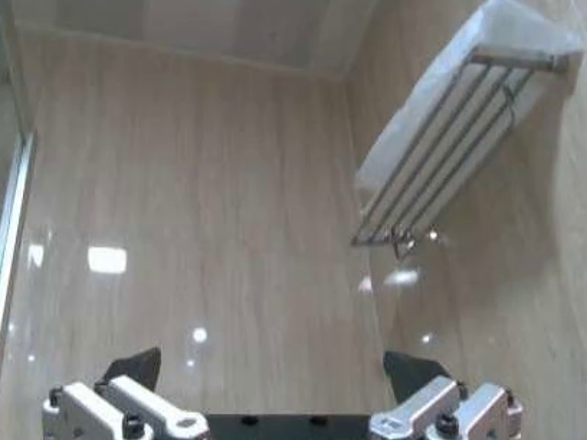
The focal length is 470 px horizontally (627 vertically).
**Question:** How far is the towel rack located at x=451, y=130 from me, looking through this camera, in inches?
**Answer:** 39.3 inches.

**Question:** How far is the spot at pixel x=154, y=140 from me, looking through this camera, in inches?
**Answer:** 58.3 inches.

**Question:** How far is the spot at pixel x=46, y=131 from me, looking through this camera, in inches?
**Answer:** 53.9 inches.

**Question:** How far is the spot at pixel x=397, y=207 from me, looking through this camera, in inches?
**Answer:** 47.4 inches.

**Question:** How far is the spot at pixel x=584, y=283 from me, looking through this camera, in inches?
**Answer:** 33.3 inches.

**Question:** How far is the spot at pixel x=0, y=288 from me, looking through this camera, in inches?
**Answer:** 44.3 inches.

